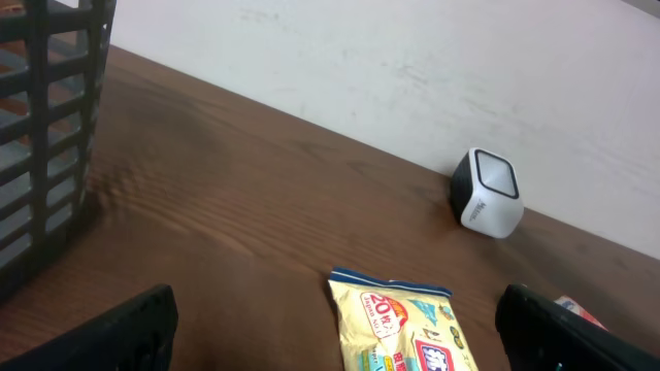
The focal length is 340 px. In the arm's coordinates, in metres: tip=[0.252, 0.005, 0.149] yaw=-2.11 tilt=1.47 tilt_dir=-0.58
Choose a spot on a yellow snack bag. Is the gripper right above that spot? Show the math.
Yellow snack bag: pixel (399, 329)
Where the gripper would land: below the picture
Gap right in the picture ~ 0.105 m
Gap up in the picture ~ 0.097 m
Picture right, in the arm's axes = (cos(yaw), sin(yaw)) = (cos(-2.11), sin(-2.11)) = (-0.513, -0.858)
Picture up, in the arm's axes = (-sin(yaw), cos(yaw)) = (0.858, -0.513)
Move = gap right * picture right + gap up * picture up = 0.105 * (-0.513, -0.858) + 0.097 * (0.858, -0.513) = (0.029, -0.140) m
Goal = tip + move = (0.252, 0.005) + (0.029, -0.140) = (0.281, -0.135) m
Length of the move = sqrt(0.029**2 + (-0.140)**2) = 0.143 m
Lined up (within 0.02 m)? 0.143 >= 0.02, so no
